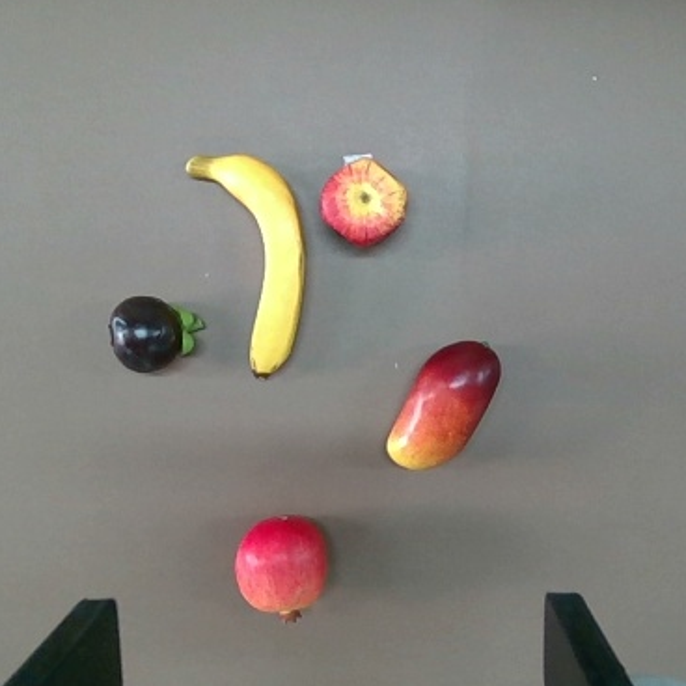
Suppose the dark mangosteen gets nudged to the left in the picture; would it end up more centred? no
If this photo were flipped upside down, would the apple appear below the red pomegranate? yes
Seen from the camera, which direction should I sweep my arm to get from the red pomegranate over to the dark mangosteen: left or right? left
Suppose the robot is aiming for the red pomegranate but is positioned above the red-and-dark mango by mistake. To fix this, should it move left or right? left
